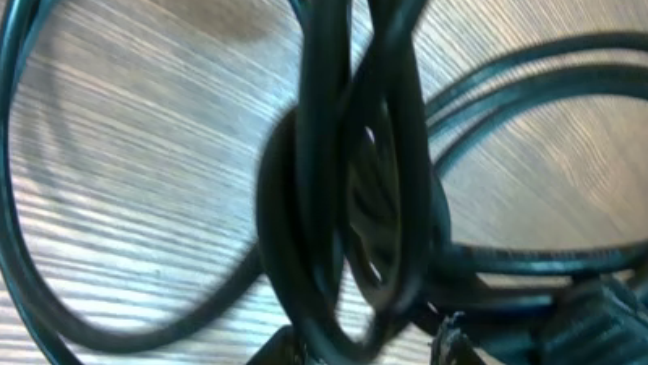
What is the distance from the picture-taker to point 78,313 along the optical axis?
9.61 inches

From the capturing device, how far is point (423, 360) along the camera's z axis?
0.437 meters

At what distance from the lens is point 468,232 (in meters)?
0.364

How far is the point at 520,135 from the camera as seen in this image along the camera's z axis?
332 mm

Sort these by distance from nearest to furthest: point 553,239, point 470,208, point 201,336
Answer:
point 201,336 < point 470,208 < point 553,239

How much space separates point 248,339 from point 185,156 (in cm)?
13.4

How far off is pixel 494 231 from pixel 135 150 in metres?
0.265

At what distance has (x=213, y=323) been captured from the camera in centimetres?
28.5

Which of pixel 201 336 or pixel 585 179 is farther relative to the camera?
pixel 585 179

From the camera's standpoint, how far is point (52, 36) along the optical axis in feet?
0.587

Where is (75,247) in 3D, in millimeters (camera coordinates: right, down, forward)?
(-101, 26, 226)

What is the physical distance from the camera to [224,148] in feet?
0.765

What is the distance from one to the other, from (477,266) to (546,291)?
0.015 meters

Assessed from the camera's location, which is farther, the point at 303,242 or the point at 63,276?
the point at 63,276

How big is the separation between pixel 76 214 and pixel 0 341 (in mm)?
67

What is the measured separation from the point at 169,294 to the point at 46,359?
0.189 ft

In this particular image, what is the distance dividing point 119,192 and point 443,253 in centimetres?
15.3

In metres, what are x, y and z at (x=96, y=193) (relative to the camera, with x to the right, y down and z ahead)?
(-0.089, 0.004, 0.217)

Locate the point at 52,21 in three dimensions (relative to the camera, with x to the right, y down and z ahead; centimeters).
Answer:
(-8.7, -5.2, 17.7)

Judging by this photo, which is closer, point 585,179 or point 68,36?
point 68,36

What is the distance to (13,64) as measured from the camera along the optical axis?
171mm

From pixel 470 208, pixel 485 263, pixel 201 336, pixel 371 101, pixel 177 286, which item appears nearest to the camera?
pixel 371 101

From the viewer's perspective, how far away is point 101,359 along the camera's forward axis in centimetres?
26.6
